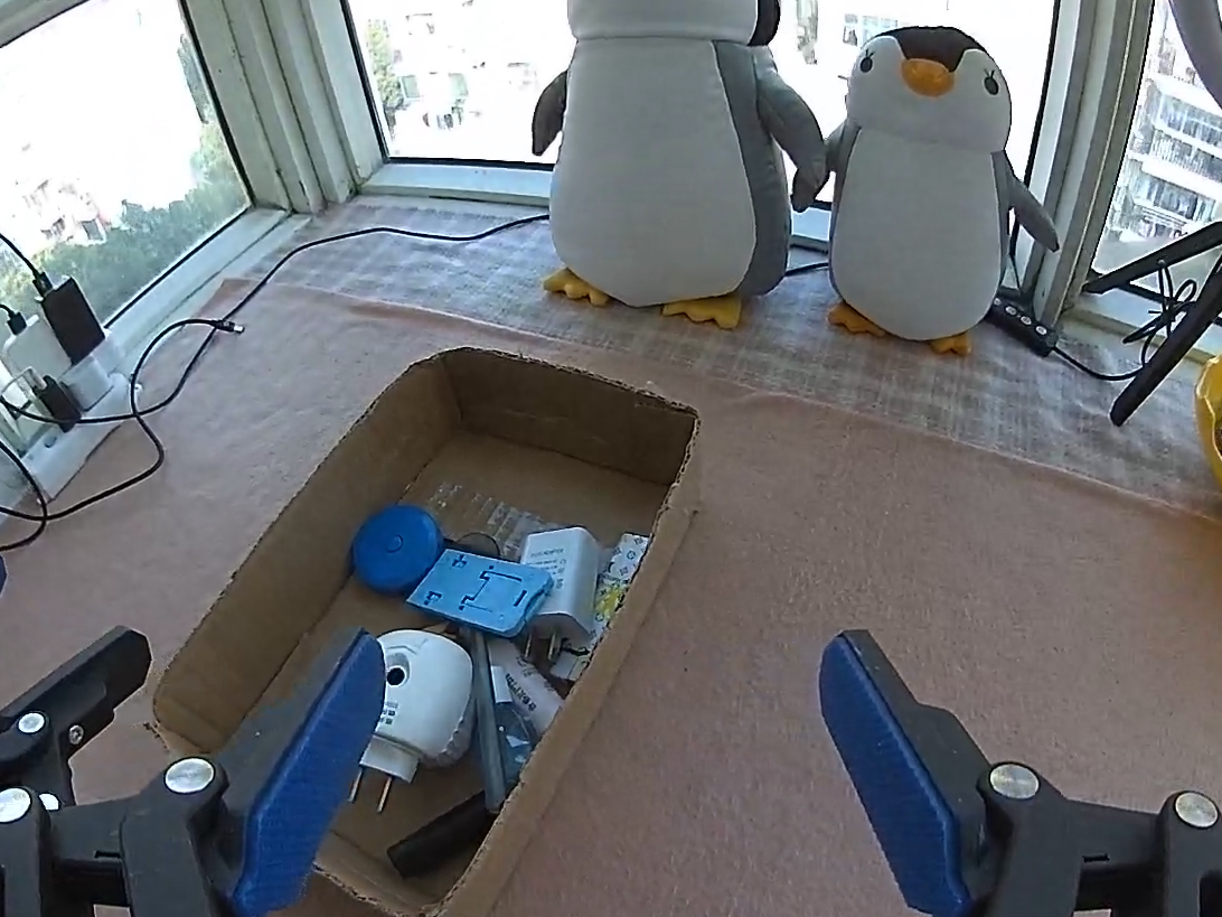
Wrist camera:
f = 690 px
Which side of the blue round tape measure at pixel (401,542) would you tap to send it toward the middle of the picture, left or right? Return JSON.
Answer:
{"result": "left"}
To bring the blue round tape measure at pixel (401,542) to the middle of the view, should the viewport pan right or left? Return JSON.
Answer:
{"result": "left"}
